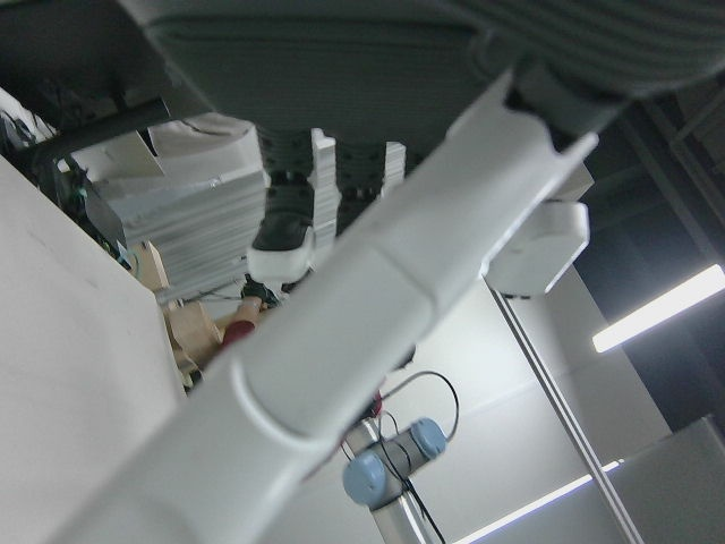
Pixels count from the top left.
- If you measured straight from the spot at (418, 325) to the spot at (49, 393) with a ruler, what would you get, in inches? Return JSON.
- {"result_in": 30.3}
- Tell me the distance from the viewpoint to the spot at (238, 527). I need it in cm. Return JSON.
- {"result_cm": 10.3}
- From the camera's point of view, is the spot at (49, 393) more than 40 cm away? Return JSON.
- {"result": true}
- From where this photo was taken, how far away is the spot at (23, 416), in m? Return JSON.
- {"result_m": 0.623}
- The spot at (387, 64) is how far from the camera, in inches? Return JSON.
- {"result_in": 4.1}
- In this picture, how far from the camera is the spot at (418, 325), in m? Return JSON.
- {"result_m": 0.088}
